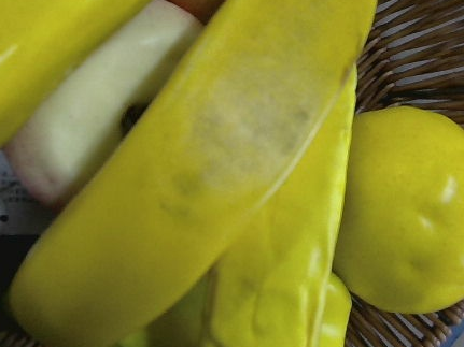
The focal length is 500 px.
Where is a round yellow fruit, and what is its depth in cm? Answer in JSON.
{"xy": [418, 240], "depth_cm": 16.4}
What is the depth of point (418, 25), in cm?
21.8
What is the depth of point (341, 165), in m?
0.138
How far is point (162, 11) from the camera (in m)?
0.149
